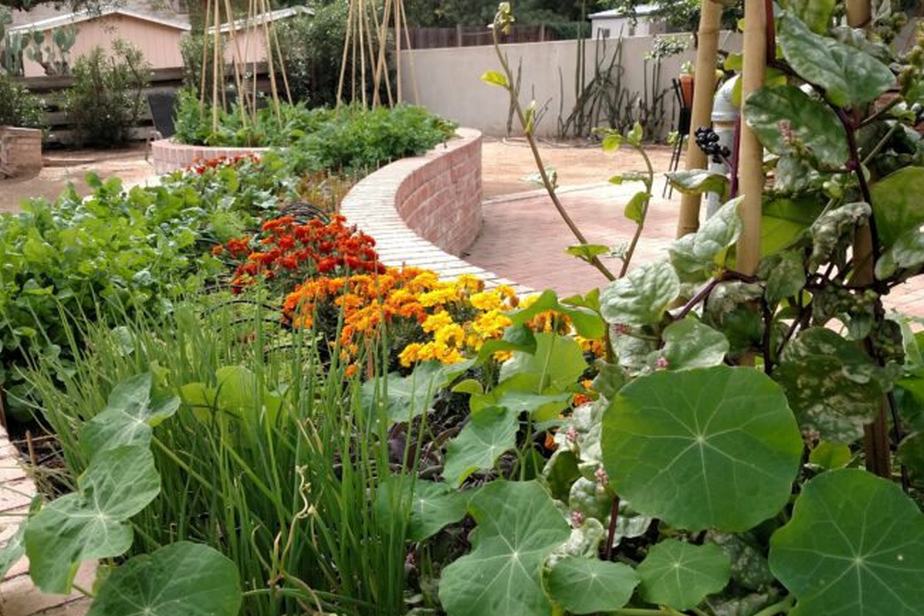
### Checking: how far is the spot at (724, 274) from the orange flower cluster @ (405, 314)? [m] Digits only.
0.93

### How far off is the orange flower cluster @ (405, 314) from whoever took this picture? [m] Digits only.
2.33

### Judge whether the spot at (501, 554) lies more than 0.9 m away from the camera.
Yes

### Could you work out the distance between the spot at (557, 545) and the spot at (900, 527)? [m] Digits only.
0.38

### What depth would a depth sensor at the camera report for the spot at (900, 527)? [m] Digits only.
1.36

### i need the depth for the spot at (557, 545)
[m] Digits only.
1.45

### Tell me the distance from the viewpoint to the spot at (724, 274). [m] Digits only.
1.48

